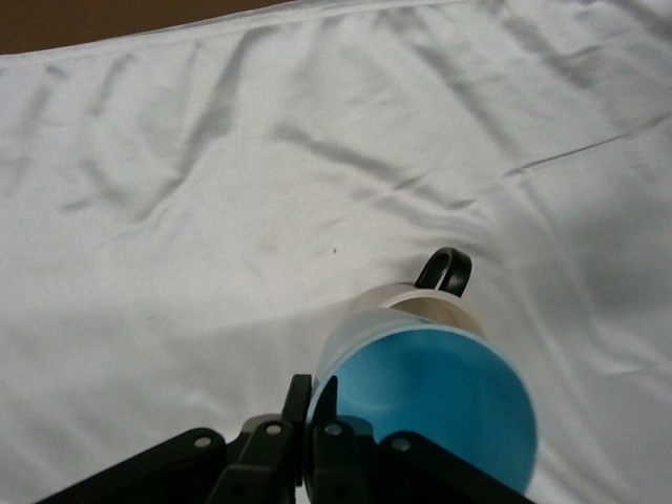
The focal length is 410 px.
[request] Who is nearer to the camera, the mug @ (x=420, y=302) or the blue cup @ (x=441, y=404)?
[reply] blue cup
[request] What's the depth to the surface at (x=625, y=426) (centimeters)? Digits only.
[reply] 35
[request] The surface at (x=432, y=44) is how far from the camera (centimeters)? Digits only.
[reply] 33
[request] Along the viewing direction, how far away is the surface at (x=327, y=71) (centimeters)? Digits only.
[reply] 33
